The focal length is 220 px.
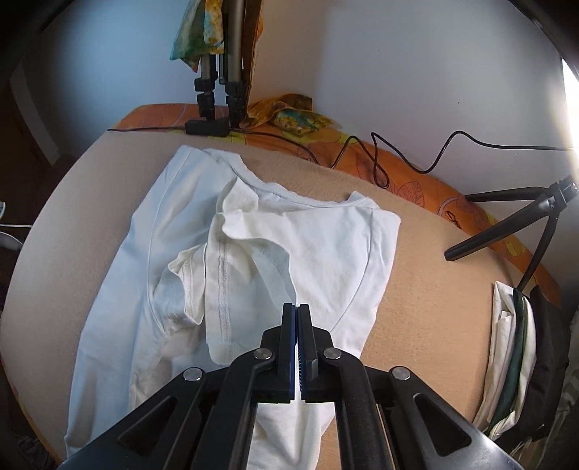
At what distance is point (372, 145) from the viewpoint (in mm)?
285

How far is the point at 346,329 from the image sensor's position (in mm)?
158

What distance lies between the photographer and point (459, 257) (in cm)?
20.8

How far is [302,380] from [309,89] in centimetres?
31.7

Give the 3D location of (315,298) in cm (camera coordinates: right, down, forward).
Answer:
(1.9, 3.7, 16.7)

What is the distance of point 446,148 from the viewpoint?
0.231 meters

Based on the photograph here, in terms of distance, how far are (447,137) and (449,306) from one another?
21.7 centimetres

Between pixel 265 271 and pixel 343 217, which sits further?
pixel 343 217

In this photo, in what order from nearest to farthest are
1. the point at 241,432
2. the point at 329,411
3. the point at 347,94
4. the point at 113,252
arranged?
the point at 241,432
the point at 329,411
the point at 113,252
the point at 347,94

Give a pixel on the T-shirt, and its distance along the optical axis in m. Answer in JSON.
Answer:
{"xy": [326, 246], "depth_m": 0.186}

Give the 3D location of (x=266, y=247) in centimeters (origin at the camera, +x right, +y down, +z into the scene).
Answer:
(-1.7, -0.1, 15.8)

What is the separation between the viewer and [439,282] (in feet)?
0.655

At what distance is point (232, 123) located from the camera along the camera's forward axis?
0.869 feet

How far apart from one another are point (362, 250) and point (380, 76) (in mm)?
215

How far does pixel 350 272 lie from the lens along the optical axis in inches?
6.98

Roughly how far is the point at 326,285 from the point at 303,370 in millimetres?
106

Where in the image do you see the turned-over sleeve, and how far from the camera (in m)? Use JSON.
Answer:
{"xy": [217, 275], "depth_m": 0.162}

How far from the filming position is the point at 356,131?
0.279 m

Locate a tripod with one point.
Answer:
(507, 224)

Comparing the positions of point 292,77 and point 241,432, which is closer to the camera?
point 241,432
